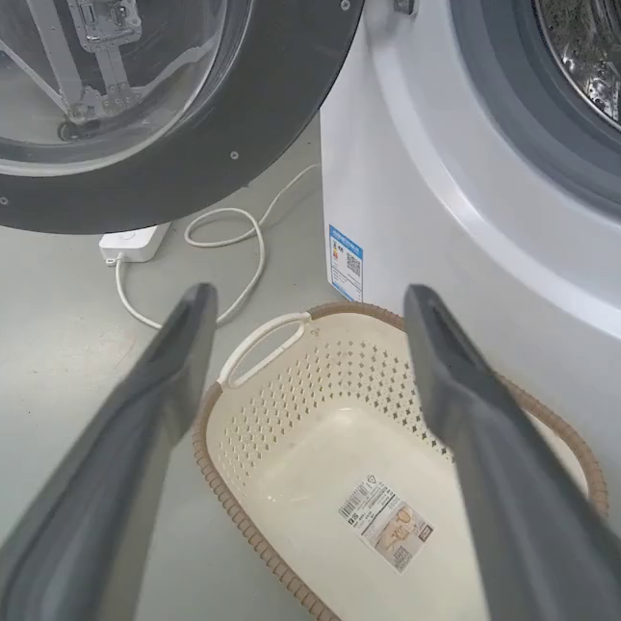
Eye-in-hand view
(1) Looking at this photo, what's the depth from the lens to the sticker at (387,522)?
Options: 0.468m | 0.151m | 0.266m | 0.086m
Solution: 0.468m
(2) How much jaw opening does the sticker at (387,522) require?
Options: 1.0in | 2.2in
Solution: 2.2in
